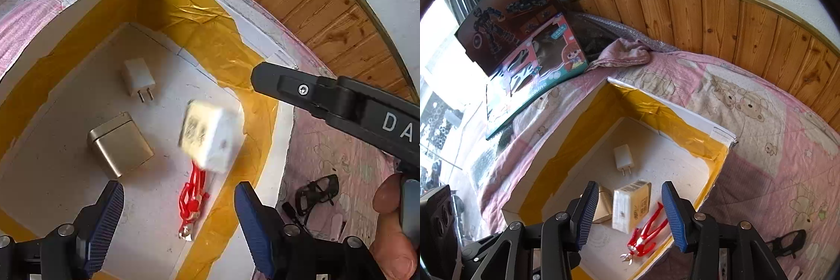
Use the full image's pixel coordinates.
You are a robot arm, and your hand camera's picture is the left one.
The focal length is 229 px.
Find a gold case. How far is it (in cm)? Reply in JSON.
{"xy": [121, 144], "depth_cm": 21.1}
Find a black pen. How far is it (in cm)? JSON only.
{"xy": [294, 214], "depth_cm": 31.8}
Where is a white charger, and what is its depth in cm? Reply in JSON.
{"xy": [138, 78], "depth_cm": 27.3}
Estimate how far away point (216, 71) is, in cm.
32.9
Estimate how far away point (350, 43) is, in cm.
43.8
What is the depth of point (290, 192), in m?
0.34
